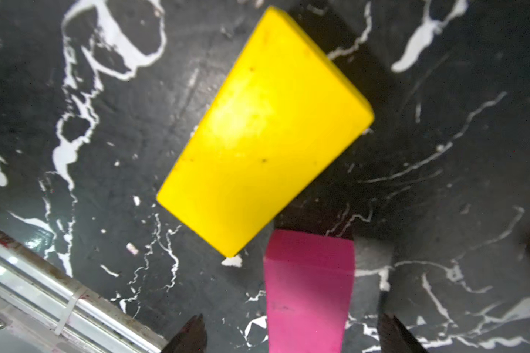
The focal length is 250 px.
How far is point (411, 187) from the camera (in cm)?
7.4
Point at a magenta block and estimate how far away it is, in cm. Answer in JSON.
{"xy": [308, 263], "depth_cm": 7.7}
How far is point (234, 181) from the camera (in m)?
0.067
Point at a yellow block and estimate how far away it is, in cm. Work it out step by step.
Pixel: (286, 115)
Edges: (214, 100), (303, 188)
Span in pixels = √((303 − 214)² + (188 − 100)²) = 125 px
Real span ≈ 2.9 cm
Depth = focal length × real span ÷ span in pixels = 250 × 2.9 ÷ 125 = 5.8 cm
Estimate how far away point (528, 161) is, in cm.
6.4
